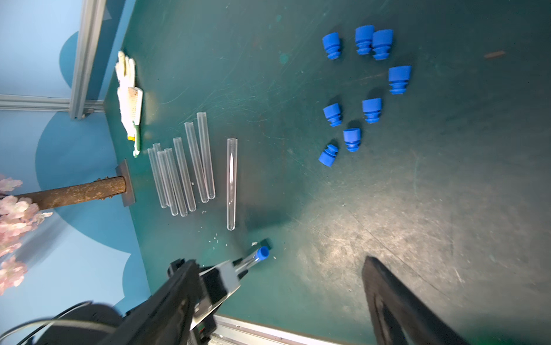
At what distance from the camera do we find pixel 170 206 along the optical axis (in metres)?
0.502

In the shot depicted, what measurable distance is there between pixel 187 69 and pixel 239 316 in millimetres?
445

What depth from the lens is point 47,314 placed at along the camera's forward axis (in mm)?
589

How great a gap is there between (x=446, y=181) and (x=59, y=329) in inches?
12.65

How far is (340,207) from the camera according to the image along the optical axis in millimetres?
225

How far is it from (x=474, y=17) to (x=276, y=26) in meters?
0.187

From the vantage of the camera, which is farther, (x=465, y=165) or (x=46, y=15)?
(x=46, y=15)

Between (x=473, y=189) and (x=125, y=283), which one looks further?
(x=125, y=283)

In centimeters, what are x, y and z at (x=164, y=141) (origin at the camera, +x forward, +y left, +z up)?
(47.4, 26.9, 7.2)

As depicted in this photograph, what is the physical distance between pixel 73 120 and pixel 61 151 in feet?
0.369

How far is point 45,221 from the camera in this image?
61.0 centimetres

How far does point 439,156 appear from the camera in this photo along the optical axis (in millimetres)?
163

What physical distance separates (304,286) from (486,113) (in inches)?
10.09

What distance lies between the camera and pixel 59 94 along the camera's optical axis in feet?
2.154

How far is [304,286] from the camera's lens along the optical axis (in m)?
0.278

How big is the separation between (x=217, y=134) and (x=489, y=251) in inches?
13.65

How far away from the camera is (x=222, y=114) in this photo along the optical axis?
12.79 inches

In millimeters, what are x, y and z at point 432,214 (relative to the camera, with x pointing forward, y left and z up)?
(175, -137, -33)

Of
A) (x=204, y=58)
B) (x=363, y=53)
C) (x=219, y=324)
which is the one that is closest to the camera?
(x=363, y=53)

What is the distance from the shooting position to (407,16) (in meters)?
0.158

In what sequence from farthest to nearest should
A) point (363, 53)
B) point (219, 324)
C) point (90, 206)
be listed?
point (90, 206) → point (219, 324) → point (363, 53)

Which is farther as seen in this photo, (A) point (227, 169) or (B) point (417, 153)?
(A) point (227, 169)

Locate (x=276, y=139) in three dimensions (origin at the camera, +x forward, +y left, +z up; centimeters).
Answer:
(26.5, -0.1, 4.3)
